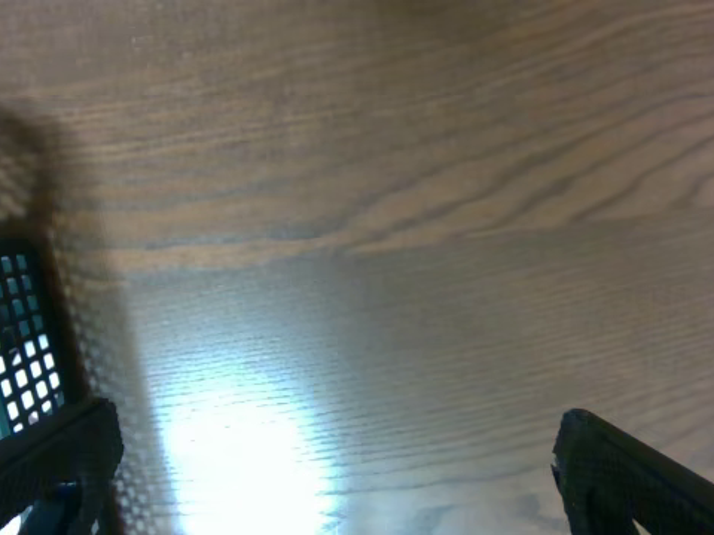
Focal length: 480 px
**From the camera, how far is the point at (513,109)?
A. 15.8 cm B. 30.2 cm C. 57.9 cm D. 8.2 cm**
B.

**From the camera, how far is the point at (350,486)?
A. 32.6 cm B. 11.7 cm C. 19.6 cm D. 7.0 cm**
A.

**From the camera, how far is the point at (469,124)?
A. 30.2 cm B. 7.3 cm C. 18.8 cm D. 11.8 cm**
A.

**From the camera, how far is the point at (357,309)?
A. 31.2 cm B. 15.0 cm**
A.

**From the camera, how far is the point at (366,226)?
A. 30.6 cm B. 44.2 cm C. 21.1 cm D. 14.6 cm**
A.

